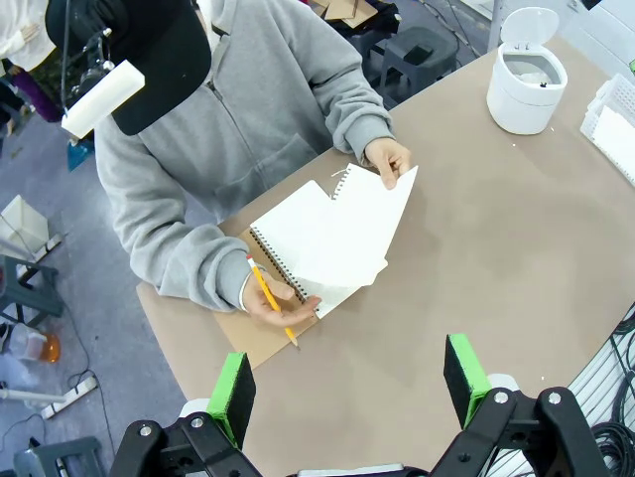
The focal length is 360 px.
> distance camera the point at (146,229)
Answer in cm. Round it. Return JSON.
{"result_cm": 57}
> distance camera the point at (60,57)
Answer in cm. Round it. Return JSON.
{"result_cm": 116}
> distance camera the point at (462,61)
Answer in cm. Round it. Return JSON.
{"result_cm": 181}
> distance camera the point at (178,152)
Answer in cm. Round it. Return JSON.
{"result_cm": 58}
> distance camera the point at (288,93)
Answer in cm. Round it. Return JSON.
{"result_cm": 60}
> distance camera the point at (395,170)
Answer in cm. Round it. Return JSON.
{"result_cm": 56}
